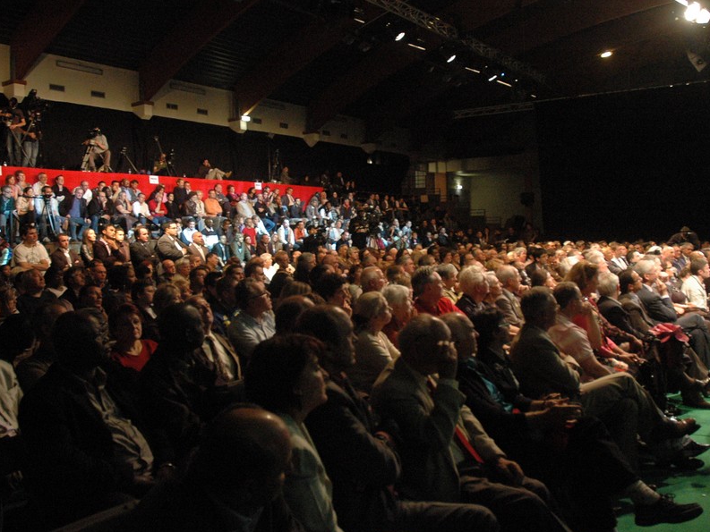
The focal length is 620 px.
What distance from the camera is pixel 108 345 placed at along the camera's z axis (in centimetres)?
326

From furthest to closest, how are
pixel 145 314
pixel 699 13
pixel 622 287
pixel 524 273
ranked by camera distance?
pixel 699 13, pixel 524 273, pixel 622 287, pixel 145 314

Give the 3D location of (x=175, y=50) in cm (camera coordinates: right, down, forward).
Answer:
(-392, -472, 1353)

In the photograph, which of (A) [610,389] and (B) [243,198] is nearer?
(A) [610,389]

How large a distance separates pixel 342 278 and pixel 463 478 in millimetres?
1720

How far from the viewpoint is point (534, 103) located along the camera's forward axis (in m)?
19.2

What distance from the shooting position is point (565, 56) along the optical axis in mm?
18354

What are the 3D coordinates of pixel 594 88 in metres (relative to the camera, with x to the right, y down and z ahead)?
(7.15, -5.34, 18.87)

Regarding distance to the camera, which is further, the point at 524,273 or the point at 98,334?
the point at 524,273

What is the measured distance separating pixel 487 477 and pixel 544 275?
2952mm

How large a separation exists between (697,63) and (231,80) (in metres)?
11.0

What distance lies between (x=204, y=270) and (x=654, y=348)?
3.60m

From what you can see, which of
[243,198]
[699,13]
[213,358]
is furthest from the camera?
[243,198]

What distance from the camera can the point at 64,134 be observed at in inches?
522

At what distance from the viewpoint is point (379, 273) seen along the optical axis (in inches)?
171

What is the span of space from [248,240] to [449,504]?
997 centimetres

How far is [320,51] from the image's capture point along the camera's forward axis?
14.5 metres

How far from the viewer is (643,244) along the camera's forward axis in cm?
1360

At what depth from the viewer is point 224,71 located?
1570 cm

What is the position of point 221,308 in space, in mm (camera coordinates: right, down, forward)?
(-901, 284, 4195)

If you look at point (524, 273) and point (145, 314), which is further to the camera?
point (524, 273)

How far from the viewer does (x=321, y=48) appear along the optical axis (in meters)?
14.5

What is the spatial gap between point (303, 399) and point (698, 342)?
5.28 m
